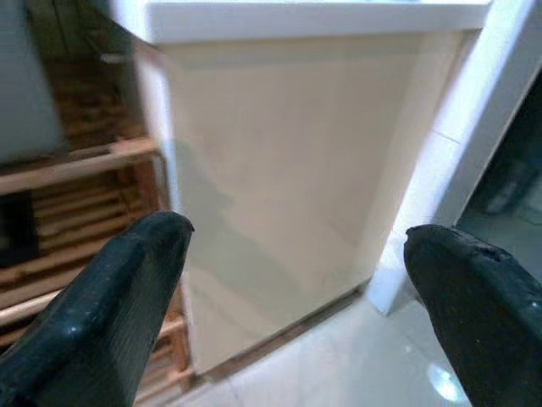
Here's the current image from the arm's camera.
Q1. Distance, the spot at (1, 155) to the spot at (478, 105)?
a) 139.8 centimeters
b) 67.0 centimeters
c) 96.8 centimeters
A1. b

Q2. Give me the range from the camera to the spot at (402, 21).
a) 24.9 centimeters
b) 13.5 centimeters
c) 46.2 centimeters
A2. c

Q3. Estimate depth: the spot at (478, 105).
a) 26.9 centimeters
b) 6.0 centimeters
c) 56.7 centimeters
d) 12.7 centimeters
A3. c

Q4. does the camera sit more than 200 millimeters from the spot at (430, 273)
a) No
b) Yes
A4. a

